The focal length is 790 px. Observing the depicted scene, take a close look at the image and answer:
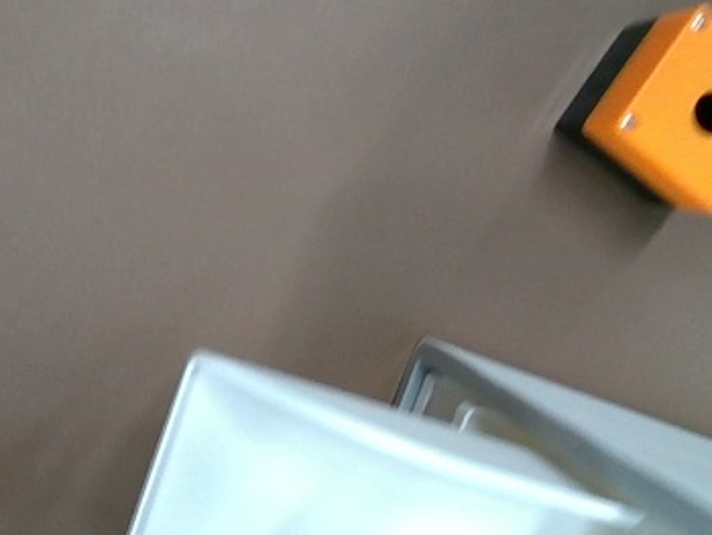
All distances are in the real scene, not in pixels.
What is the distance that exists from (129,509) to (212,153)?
0.664 ft

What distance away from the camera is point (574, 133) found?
1.448 ft

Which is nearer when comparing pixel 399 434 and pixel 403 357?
pixel 399 434

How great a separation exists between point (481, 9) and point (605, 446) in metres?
0.252

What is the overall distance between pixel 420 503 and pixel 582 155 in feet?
0.844

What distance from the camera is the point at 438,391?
1.344ft

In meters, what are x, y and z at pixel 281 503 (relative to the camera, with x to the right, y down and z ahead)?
(-0.026, 0.081, 0.269)

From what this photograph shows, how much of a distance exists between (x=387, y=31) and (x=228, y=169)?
0.366 feet

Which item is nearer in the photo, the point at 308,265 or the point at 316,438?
the point at 316,438

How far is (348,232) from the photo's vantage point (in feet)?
1.422

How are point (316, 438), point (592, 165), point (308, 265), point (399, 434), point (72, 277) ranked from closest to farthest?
point (399, 434) → point (316, 438) → point (72, 277) → point (308, 265) → point (592, 165)

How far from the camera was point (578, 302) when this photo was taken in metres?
0.471

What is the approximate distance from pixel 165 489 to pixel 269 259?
18.1 centimetres

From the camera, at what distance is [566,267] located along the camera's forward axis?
1.527 ft

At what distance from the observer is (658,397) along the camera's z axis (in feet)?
1.620

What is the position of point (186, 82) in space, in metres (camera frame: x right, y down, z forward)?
(-0.088, -0.095, 0.401)

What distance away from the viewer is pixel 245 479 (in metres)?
0.267

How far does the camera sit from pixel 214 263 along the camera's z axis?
41.9cm

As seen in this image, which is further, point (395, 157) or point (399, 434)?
point (395, 157)

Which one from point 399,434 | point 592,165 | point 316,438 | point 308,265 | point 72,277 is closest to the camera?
point 399,434

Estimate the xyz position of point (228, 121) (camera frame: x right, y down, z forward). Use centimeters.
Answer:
(-6.7, -7.7, 40.9)

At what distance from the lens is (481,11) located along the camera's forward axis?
0.431 meters

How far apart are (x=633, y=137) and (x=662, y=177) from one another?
0.098 feet
